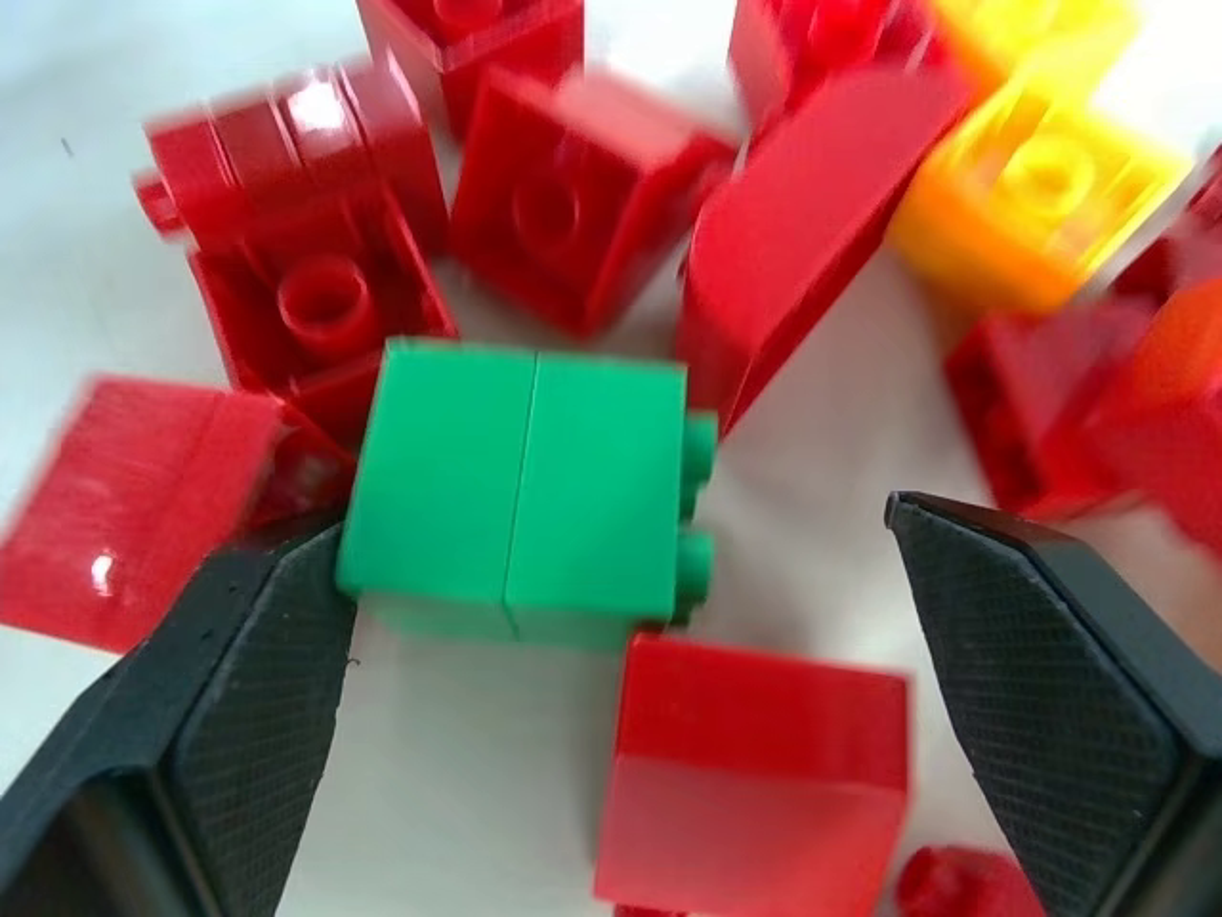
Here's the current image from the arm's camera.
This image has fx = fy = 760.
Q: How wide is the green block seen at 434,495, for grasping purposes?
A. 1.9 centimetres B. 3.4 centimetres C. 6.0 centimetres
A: A. 1.9 centimetres
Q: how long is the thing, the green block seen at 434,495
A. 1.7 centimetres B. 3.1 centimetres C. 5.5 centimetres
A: B. 3.1 centimetres
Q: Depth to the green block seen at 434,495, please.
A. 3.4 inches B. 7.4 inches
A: A. 3.4 inches
